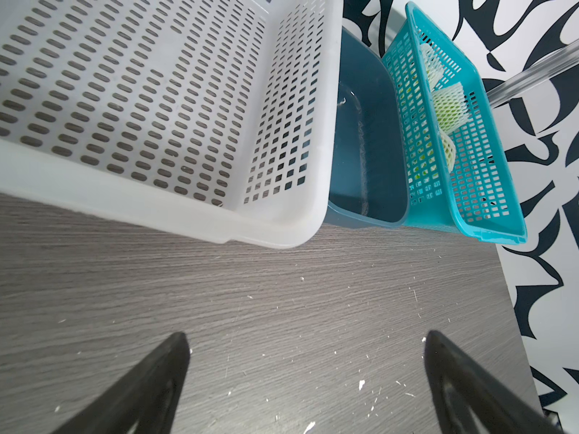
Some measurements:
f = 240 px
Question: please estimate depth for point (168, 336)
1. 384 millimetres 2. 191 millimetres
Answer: 2

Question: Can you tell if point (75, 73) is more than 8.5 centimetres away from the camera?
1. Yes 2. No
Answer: 1

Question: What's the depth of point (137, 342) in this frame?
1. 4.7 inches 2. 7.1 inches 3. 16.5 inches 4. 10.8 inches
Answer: 2

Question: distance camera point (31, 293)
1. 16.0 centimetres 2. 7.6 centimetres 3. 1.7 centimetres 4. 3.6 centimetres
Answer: 1

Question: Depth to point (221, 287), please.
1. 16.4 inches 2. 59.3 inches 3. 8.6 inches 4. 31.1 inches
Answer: 3

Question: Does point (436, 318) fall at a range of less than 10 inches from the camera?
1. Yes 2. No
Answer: 2

